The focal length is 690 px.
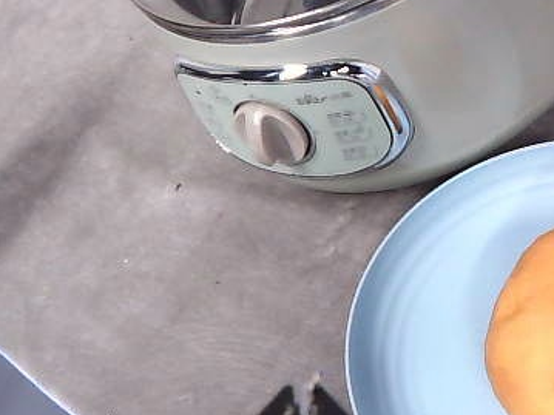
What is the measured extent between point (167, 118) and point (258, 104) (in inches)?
7.68

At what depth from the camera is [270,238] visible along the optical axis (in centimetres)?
41.4

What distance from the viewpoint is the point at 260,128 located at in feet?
1.11

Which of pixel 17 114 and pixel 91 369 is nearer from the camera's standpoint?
pixel 91 369

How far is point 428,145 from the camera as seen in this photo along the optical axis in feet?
1.12

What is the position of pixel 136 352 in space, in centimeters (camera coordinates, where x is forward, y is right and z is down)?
(40.8, -8.3, 8.6)

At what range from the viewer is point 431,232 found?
0.35 metres

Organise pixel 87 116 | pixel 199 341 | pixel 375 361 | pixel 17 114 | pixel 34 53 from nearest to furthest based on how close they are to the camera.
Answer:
pixel 375 361 → pixel 199 341 → pixel 87 116 → pixel 17 114 → pixel 34 53

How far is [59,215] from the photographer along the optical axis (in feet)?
1.65

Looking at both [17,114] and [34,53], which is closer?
[17,114]

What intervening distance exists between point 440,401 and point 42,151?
0.38m

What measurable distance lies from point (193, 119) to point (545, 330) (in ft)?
1.02

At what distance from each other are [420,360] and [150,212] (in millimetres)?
219

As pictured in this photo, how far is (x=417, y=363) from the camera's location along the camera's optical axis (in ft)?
1.07

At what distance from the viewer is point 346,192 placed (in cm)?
39.0

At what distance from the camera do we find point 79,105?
565mm

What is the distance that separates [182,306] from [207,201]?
74 millimetres

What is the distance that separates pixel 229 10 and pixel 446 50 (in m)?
0.16

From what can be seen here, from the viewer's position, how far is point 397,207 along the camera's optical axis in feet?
1.28

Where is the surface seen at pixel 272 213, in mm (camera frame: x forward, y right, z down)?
(424, -3, 4)

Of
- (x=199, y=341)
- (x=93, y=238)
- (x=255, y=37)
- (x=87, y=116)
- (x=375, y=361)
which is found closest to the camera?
(x=255, y=37)

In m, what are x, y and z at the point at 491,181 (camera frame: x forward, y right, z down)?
(0.351, 0.108, -0.013)

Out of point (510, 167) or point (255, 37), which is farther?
point (510, 167)
